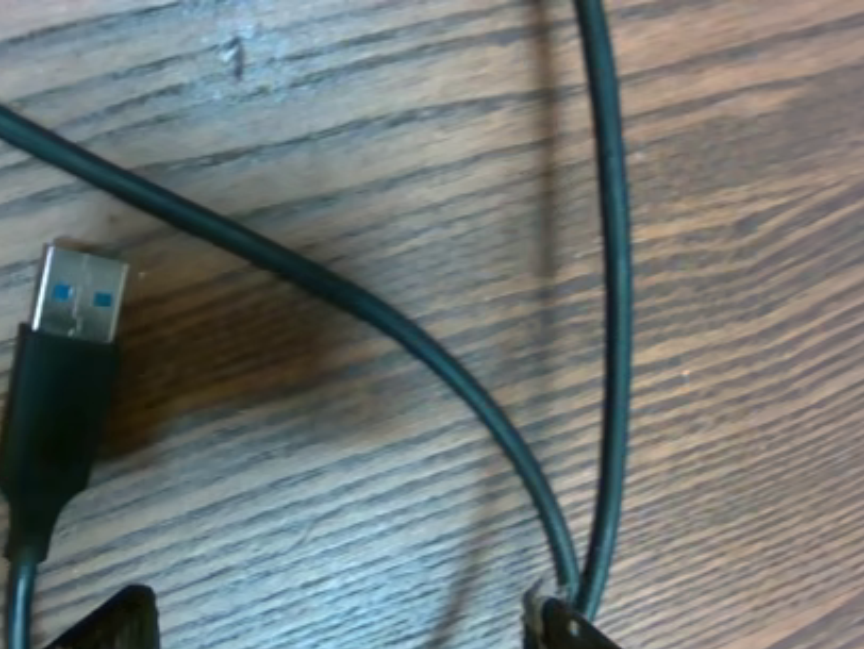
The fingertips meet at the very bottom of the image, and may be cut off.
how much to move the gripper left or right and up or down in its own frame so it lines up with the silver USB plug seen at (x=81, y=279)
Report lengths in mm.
41 millimetres to the left; 40 millimetres up
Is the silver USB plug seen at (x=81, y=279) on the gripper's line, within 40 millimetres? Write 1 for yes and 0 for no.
0
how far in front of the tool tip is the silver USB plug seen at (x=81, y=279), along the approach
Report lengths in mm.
31 millimetres
